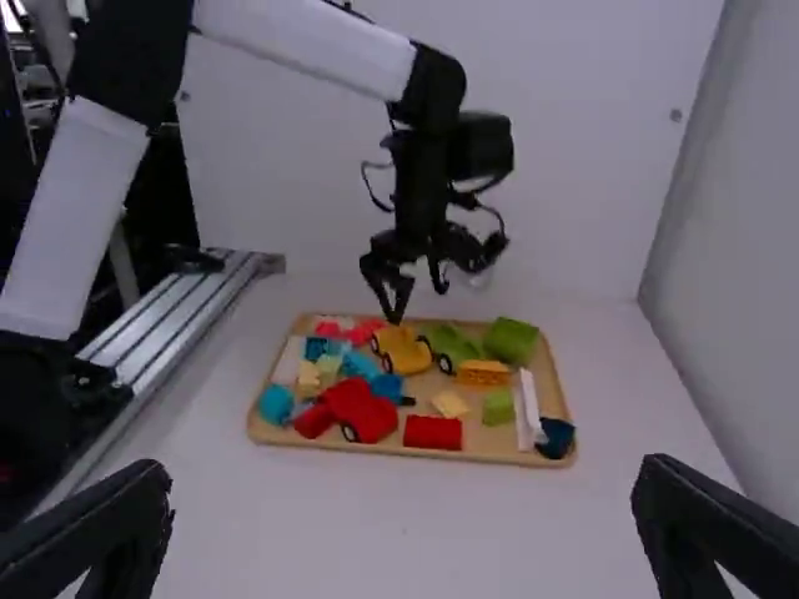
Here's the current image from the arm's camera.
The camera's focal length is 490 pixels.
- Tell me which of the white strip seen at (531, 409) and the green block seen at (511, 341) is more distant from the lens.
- The green block
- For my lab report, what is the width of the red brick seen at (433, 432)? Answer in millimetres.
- Around 36 millimetres
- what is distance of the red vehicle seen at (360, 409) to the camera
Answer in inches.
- Around 22.0 inches
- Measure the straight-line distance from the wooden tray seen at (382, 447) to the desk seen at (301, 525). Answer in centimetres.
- Around 11.9 centimetres
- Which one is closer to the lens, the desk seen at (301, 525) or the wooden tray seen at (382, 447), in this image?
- The desk
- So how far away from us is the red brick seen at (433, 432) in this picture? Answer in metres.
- Around 0.542 metres
